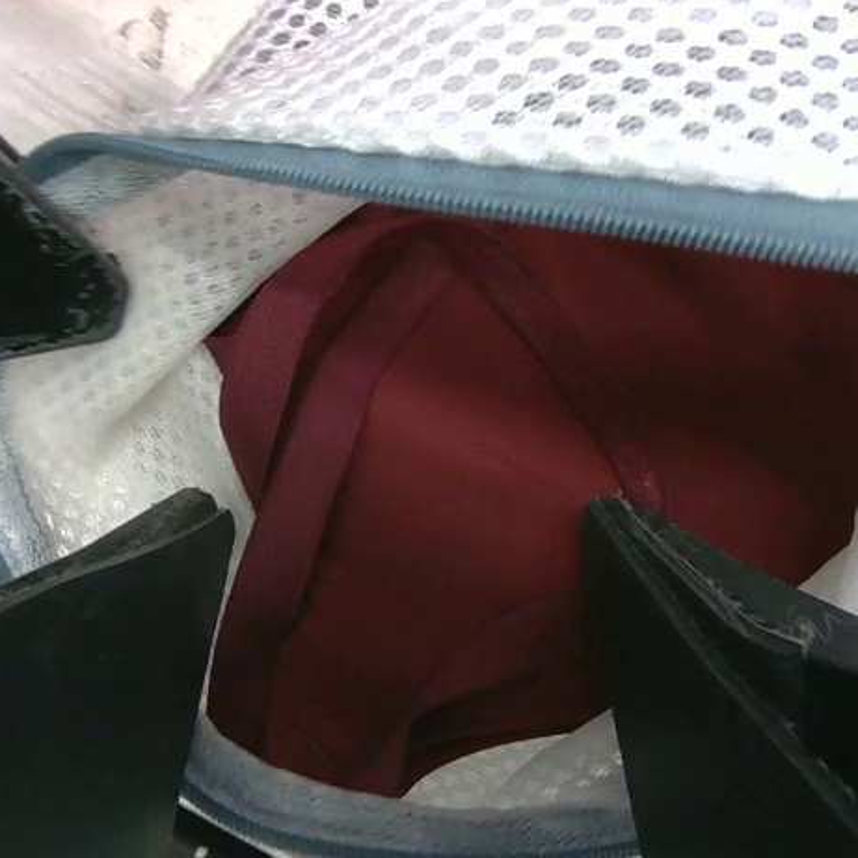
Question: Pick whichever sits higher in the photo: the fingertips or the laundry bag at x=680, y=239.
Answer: The laundry bag at x=680, y=239 is higher in the photo.

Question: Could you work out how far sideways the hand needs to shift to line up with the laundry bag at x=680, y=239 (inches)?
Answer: For the fingers to line up with the laundry bag at x=680, y=239, the hand should shift 1.2 in to the right.

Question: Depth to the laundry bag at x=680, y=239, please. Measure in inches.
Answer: From the viewpoint of this photo, the laundry bag at x=680, y=239 is 3.5 in away.

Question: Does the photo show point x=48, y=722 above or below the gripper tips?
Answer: Point x=48, y=722 appears below the gripper tips in the photo.

